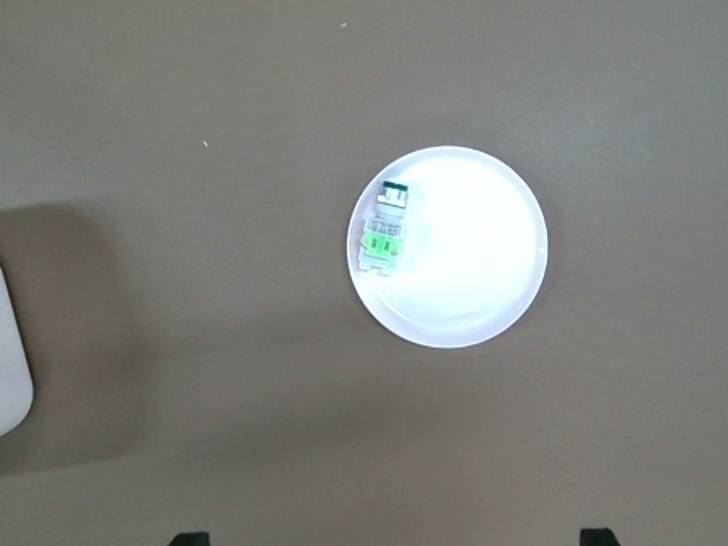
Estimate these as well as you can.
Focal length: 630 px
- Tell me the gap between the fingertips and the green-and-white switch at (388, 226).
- 420 mm.
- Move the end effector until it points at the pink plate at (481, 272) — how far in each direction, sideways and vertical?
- Right by 57 mm; up by 49 mm.
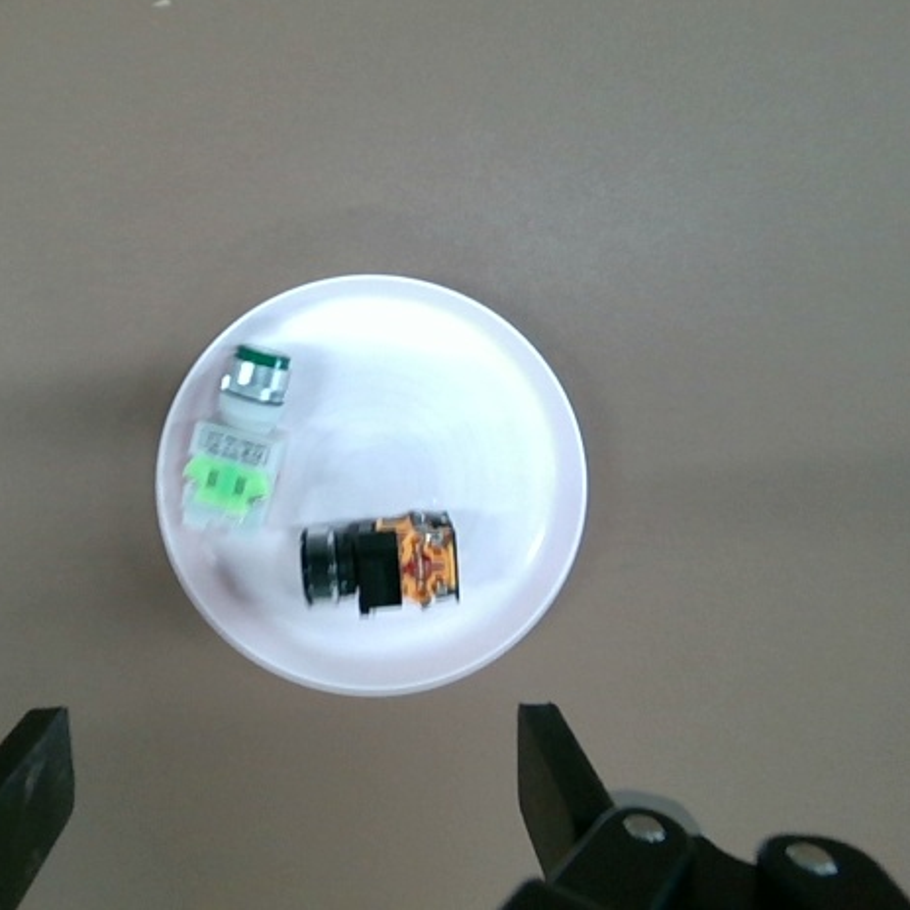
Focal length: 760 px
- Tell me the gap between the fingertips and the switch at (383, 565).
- 161 mm.
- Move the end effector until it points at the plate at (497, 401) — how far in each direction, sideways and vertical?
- Right by 79 mm; up by 58 mm.
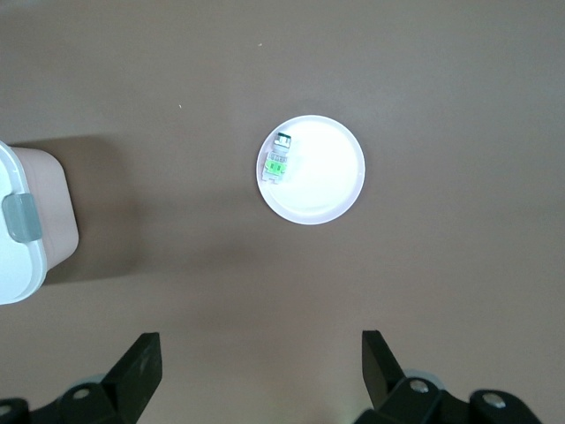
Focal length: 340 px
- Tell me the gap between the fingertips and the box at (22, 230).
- 448 mm.
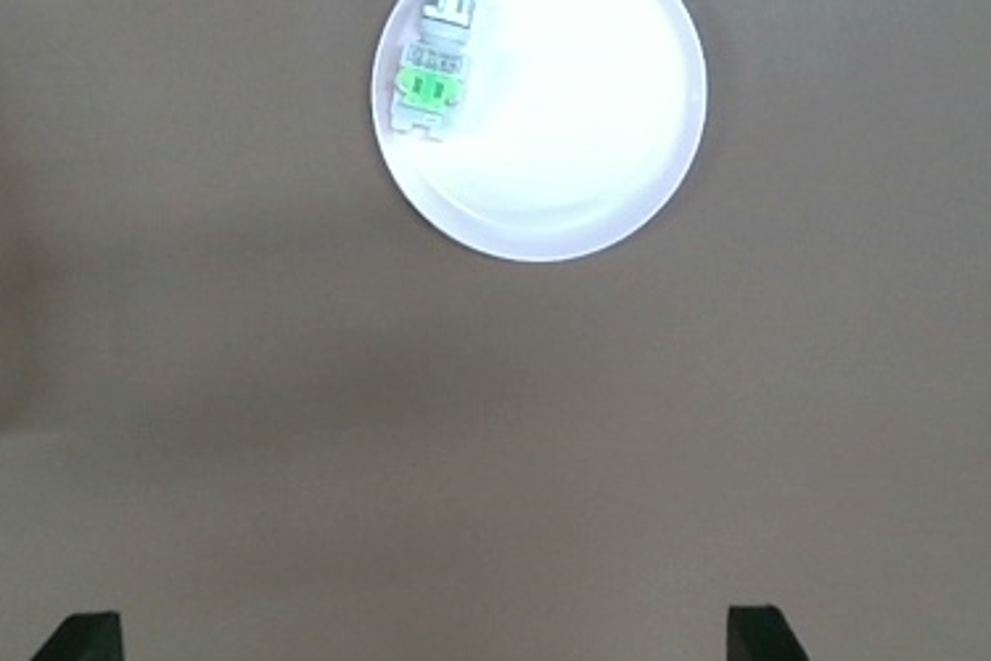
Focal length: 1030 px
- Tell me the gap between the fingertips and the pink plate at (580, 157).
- 438 mm.
